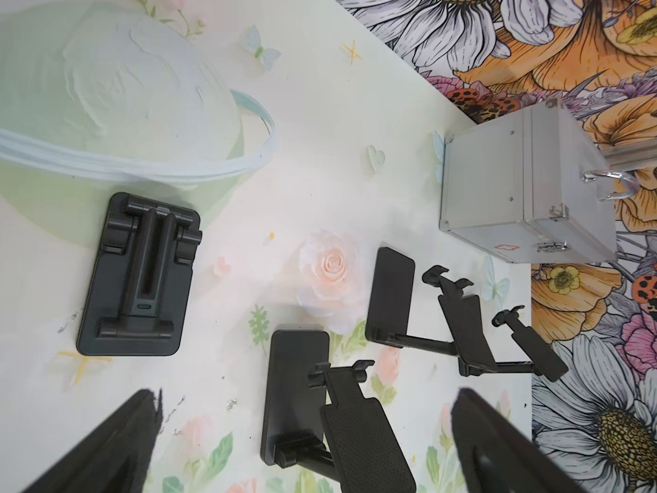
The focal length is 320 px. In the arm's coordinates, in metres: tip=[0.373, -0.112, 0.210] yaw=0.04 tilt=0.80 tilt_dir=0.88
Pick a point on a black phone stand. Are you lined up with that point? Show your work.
Black phone stand: at (363, 460)
Spot straight below the gripper: (173, 318)
Gap right in the image ≈ 0.118 m
Gap up in the image ≈ -0.097 m
Image right, in the arm's axes = (cos(yaw), sin(yaw)) = (cos(0.04), sin(0.04)) = (0.999, 0.040)
Image up, in the arm's axes = (-sin(yaw), cos(yaw)) = (-0.040, 0.999)
Move = gap right * image right + gap up * image up = 0.118 * (0.999, 0.040) + (-0.097) * (-0.040, 0.999) = (0.122, -0.092) m
New position = tip + move = (0.373, -0.112) + (0.122, -0.092) = (0.495, -0.204) m
Length of the move = sqrt(0.122^2 + (-0.092)^2) = 0.153 m
Lined up (within 0.02 m)? 0.153 >= 0.02, so no
